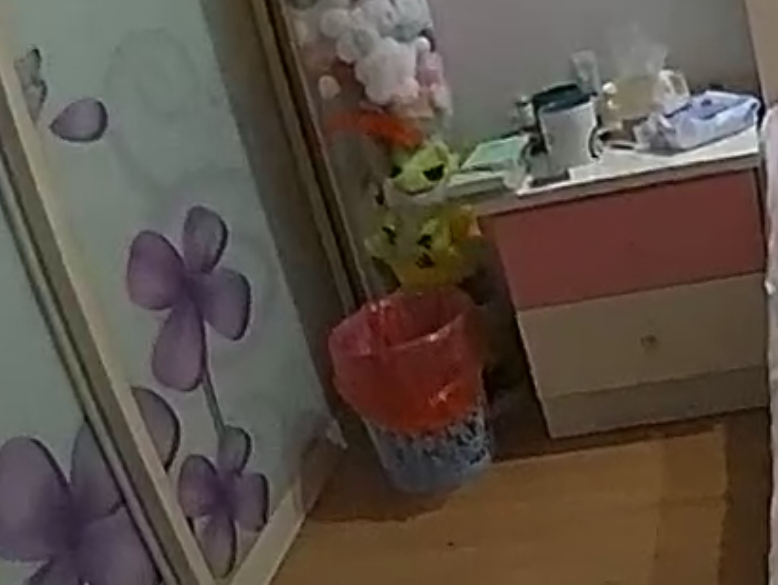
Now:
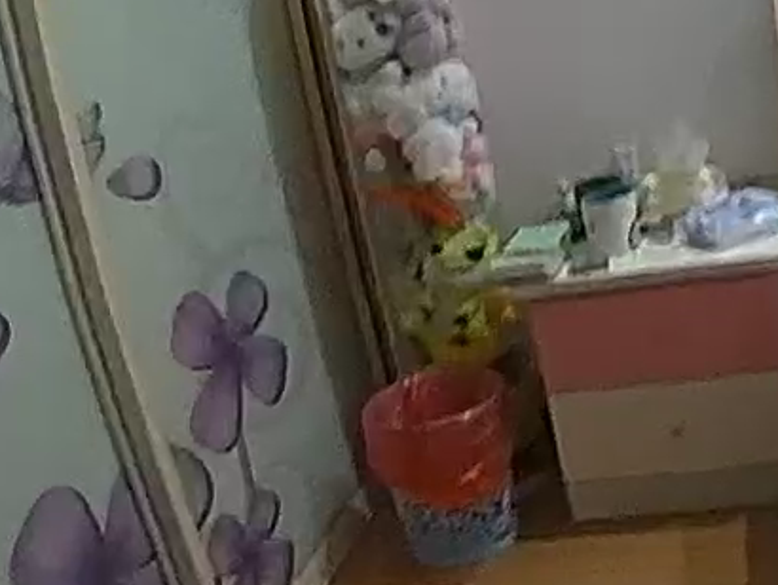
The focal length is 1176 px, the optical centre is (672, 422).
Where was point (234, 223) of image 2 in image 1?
[187, 158]
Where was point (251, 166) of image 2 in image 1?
[202, 101]
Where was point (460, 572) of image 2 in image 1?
[437, 496]
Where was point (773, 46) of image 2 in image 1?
out of view
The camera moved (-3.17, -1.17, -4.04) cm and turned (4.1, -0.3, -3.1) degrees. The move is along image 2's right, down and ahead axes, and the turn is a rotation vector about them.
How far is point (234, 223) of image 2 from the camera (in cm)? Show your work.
Same point in image 1: (187, 158)
Lens distortion: too large to triangulate
Depth: about 181.8 cm
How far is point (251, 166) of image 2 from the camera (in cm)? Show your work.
Same point in image 1: (202, 101)
Lens distortion: too large to triangulate
Depth: about 189.4 cm
